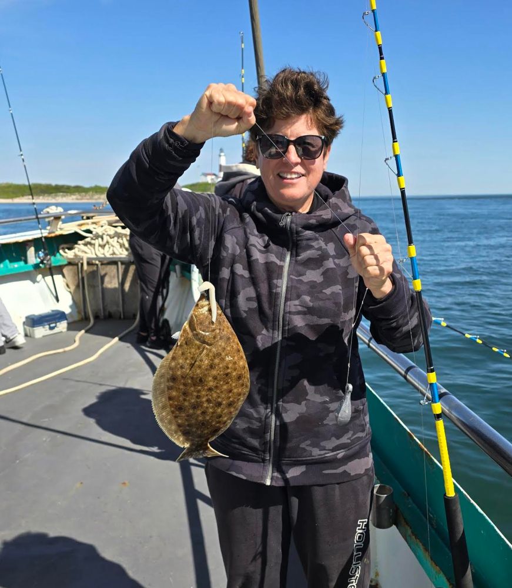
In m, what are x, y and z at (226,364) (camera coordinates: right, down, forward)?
(-0.11, 0.26, 1.85)

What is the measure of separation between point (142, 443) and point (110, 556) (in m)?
1.30

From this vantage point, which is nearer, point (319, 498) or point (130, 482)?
point (319, 498)

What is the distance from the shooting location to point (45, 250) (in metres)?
7.12

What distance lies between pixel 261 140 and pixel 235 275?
1.73 feet

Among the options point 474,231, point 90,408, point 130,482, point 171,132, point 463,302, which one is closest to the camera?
point 171,132

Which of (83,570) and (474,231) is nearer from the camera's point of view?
(83,570)

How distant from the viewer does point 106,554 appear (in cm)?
293

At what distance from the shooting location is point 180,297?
22.1 feet

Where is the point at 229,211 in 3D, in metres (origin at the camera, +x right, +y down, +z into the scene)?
(-0.11, -0.33, 2.01)

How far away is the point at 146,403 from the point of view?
4.91 m

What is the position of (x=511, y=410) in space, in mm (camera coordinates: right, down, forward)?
(3498, 1600, 6824)

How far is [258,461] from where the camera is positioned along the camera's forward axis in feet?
6.04

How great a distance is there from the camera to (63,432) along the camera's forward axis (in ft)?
14.2

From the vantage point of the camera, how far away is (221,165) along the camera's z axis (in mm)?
6051

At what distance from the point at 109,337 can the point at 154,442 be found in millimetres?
2970

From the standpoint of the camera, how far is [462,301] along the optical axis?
13.7 m

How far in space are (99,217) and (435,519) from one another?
29.0ft

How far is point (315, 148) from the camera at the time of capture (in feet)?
6.14

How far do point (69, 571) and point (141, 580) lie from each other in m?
0.42

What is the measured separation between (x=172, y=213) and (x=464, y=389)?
23.1 ft

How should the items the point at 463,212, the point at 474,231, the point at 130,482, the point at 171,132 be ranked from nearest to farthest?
the point at 171,132 → the point at 130,482 → the point at 474,231 → the point at 463,212
